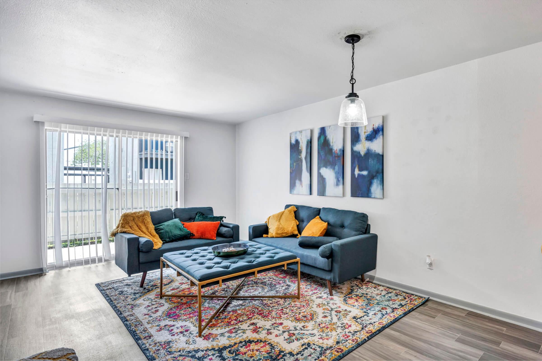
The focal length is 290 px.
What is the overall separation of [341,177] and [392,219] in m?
0.89

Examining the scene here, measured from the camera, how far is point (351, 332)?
7.97ft

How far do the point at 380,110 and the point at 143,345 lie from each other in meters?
3.50

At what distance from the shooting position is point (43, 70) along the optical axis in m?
3.13

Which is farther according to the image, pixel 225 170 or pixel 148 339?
pixel 225 170

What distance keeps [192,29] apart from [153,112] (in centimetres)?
313

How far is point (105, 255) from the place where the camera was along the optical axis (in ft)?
15.0

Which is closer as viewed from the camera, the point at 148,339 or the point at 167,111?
the point at 148,339

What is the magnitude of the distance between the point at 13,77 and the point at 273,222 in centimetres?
366

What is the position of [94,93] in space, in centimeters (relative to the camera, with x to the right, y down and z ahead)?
(-242, -119, 400)

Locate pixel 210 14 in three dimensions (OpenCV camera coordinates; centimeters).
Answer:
(-44, -120, 210)

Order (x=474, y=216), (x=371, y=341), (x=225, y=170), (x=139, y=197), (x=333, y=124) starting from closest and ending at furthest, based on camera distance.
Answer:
(x=371, y=341) → (x=474, y=216) → (x=333, y=124) → (x=139, y=197) → (x=225, y=170)

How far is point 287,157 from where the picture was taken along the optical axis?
4969mm

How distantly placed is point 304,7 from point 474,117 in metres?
2.06

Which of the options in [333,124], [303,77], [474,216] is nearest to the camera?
[474,216]

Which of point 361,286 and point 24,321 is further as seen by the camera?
point 361,286

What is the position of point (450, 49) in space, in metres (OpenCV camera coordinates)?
(1.63, -1.20, 2.64)

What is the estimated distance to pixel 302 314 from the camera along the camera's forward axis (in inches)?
107

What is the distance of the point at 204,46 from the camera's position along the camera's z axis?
259cm

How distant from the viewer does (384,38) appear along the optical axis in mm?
2447

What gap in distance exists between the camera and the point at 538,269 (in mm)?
2514

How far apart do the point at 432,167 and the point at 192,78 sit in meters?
2.89

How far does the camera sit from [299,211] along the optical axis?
4434 mm
